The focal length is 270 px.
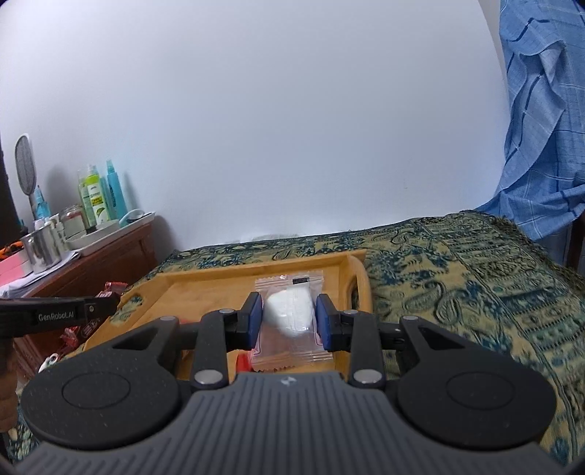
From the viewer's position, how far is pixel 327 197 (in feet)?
2.13

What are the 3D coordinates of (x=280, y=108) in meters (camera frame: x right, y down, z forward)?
(-0.021, -0.293, 0.597)

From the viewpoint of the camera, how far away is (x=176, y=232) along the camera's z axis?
75.9 cm

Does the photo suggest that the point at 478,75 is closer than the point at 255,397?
No

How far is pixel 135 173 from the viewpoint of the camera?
2.365 ft

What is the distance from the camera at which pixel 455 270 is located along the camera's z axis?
12.65 inches

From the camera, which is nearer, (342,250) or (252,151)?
(342,250)

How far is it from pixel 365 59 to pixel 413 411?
0.67 metres

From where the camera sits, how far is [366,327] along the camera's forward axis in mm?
83

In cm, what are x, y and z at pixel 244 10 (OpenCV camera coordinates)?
(-11.4, -56.5, 51.3)

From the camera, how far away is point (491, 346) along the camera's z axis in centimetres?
18.5

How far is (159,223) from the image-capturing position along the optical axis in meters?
0.76

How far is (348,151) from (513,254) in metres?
0.42

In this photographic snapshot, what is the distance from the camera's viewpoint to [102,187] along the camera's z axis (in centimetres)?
65.4

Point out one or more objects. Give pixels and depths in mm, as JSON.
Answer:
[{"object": "tray", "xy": [255, 268], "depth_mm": 425}, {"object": "white candy", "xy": [289, 311], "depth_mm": 130}]

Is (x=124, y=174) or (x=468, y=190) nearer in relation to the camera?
(x=468, y=190)

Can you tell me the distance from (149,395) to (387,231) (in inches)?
20.93

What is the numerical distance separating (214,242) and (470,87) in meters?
0.80
